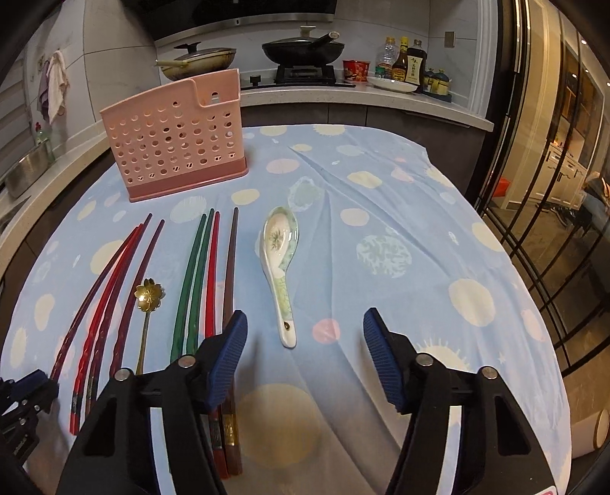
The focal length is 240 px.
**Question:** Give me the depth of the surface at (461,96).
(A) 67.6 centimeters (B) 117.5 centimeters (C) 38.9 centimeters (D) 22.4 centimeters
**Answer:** A

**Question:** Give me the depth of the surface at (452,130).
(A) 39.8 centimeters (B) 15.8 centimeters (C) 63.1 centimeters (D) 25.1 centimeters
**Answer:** C

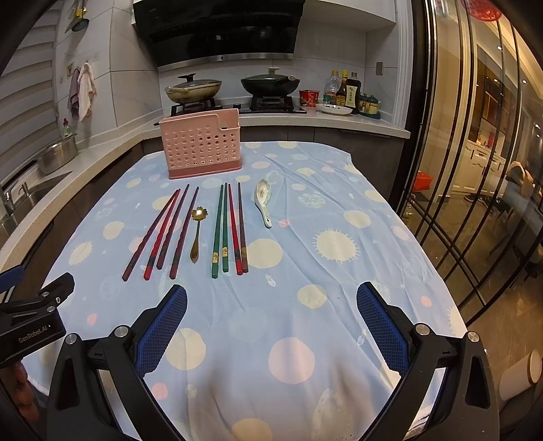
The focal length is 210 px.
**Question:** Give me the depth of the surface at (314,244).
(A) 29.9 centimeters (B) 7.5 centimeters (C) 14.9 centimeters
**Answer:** A

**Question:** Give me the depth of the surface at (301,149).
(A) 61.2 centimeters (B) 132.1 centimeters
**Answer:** A

